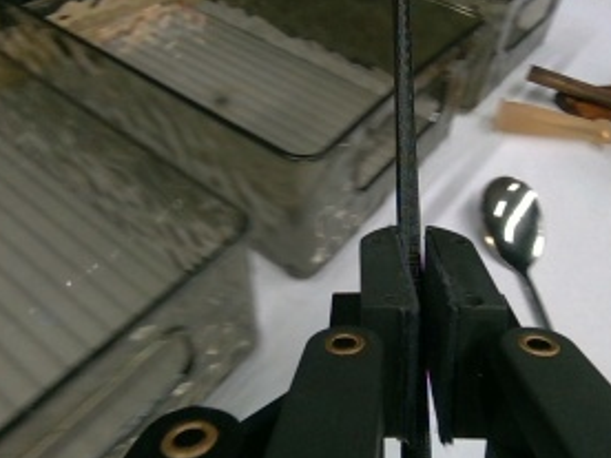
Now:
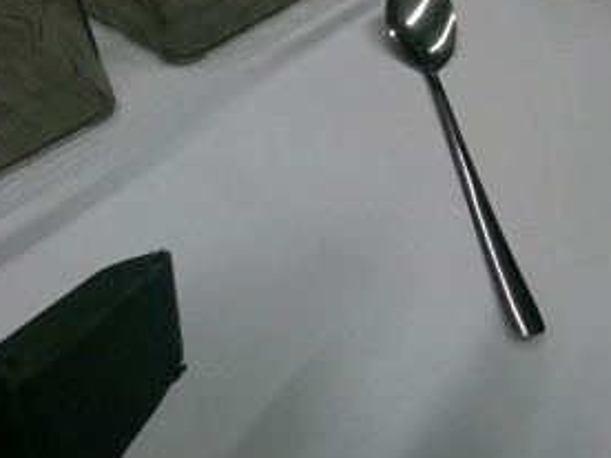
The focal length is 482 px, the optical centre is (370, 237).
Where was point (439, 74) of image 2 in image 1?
[531, 271]
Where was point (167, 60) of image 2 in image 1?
[292, 274]
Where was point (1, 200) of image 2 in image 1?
hidden
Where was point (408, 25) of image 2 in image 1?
[502, 228]
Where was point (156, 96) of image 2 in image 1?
[289, 318]
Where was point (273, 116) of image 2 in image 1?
hidden
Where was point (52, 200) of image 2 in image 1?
hidden
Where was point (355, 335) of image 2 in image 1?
out of view
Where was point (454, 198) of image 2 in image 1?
hidden
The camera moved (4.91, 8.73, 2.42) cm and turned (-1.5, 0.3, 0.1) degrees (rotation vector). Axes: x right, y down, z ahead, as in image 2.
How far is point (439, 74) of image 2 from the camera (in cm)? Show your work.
Match in image 1: (531, 271)
Lens distortion: small
With the camera's turn undone = (531, 271) rotated by (1.5, -0.3, -0.1) degrees = (528, 258)
Shift in y = 258 - 74 = 184 px
Pixels from centre = 258 - 237 = 21 px
Depth = (focal length * move down - pixels from centre * move ahead) / shift = (482 * 8.73 - 21 * 2.42) / 184 = (4207.86 - 50.82) / 184 = 4157.04 / 184 = 22.6 cm
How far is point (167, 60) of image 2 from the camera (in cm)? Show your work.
Match in image 1: (292, 274)
Lens distortion: small
With the camera's turn undone = (292, 274) rotated by (1.5, -0.3, -0.1) degrees = (290, 261)
Shift in y = 261 - 60 = 201 px
Pixels from centre = 261 - 237 = 24 px
Depth = (focal length * move down - pixels from centre * move ahead) / shift = (482 * 8.73 - 24 * 2.42) / 201 = (4207.86 - 58.08) / 201 = 4149.78 / 201 = 20.6 cm
